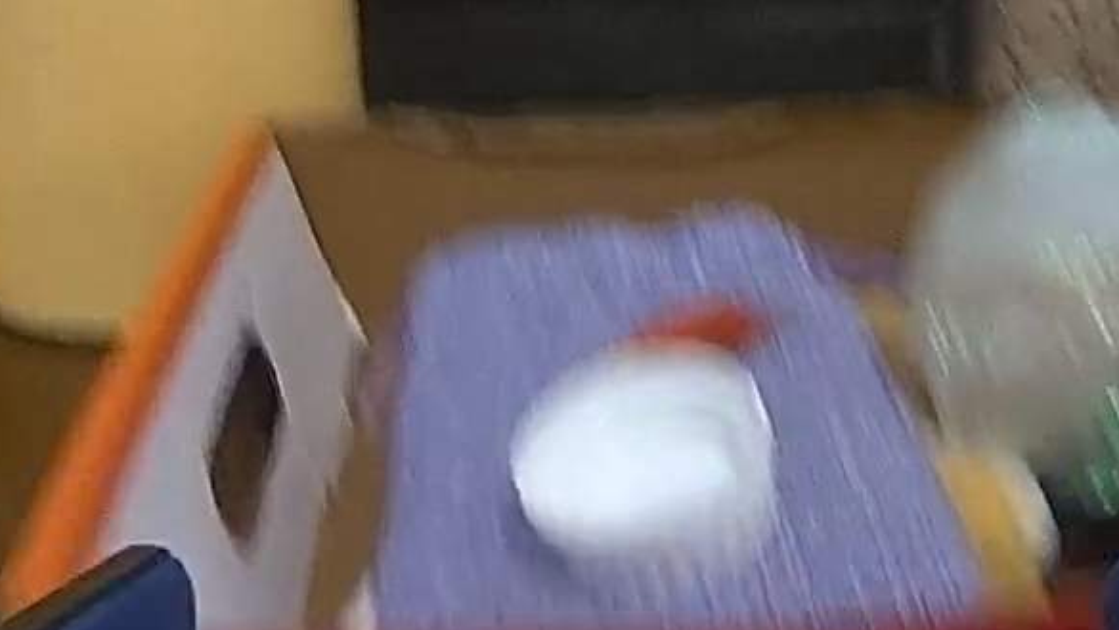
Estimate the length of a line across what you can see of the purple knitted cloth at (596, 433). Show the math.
True size ≈ 9.6 cm
Edges: (390, 449), (909, 411)
Size in the image = √((909 − 390)² + (449 − 411)²) = 520 px
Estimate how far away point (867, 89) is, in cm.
55.4
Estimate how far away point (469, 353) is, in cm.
28.6
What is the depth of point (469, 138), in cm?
37.7
